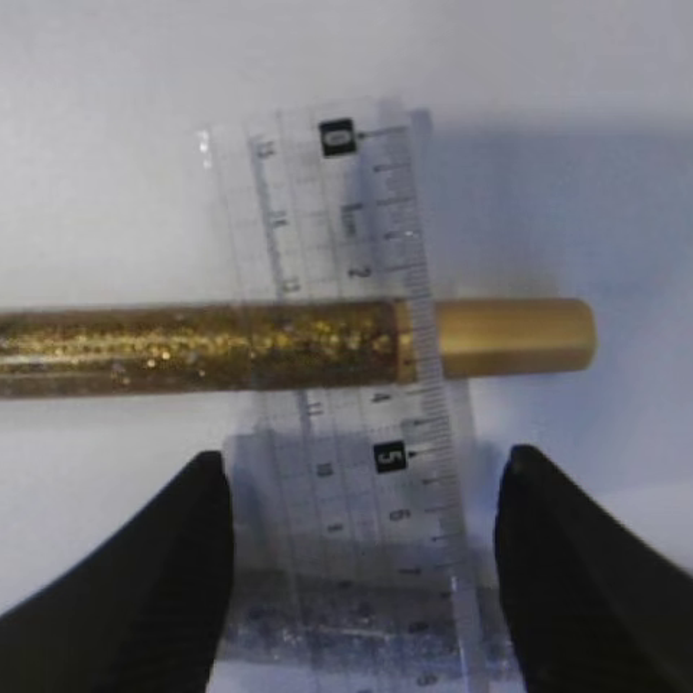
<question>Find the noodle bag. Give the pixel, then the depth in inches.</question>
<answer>I can't answer that: there isn't a noodle bag in the photo.</answer>
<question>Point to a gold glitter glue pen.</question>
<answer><166, 351></answer>
